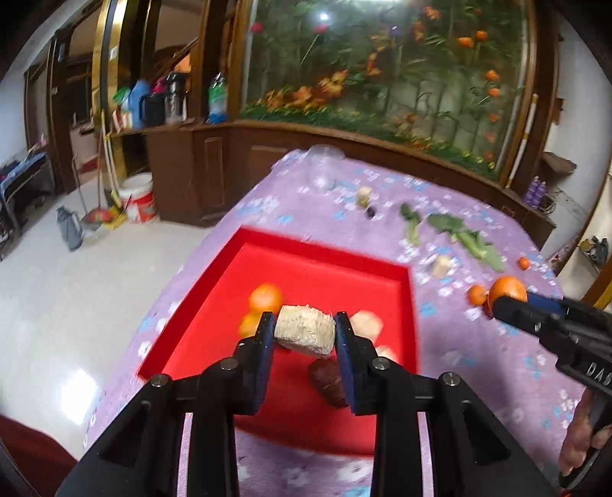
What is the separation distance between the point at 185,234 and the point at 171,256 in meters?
0.237

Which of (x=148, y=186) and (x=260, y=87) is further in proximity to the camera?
(x=148, y=186)

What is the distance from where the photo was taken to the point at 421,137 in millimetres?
1147

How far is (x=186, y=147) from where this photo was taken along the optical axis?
1177mm

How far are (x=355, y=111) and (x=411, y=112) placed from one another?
33.5 cm

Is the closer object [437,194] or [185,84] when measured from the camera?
[437,194]

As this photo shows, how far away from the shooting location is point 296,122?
3.957 ft

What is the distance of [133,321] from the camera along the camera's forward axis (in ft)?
3.091

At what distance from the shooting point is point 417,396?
0.062 m

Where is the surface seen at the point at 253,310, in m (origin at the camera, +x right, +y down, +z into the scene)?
(-0.052, 0.054, 0.229)

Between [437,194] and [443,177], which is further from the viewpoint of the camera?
[443,177]

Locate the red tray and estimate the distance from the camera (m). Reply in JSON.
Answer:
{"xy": [325, 263], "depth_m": 0.315}

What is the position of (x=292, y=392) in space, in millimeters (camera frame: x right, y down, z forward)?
(-12, 120, 186)

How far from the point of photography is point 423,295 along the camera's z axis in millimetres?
298

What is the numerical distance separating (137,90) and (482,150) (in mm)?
2286

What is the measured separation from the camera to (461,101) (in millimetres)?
948

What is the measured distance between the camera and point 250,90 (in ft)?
3.749

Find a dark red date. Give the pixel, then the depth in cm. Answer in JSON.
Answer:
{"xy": [328, 382], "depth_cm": 17.4}

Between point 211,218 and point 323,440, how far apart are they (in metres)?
1.610
